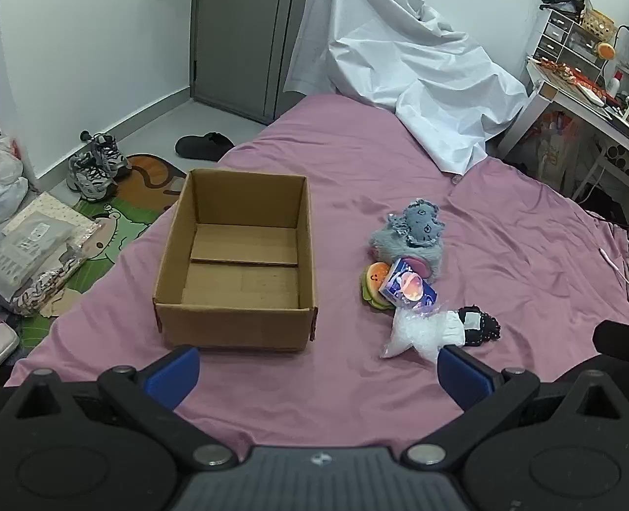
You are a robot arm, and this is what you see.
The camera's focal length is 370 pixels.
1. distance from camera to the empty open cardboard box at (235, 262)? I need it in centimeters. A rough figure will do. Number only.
44
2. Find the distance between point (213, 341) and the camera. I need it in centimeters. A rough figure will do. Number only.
34
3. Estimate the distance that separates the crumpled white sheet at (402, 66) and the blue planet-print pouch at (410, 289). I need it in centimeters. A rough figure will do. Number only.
68
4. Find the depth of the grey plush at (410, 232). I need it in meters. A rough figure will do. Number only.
0.44
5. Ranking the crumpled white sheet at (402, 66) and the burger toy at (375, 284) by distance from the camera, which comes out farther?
crumpled white sheet
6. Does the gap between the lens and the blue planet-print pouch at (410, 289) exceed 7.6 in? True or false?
true
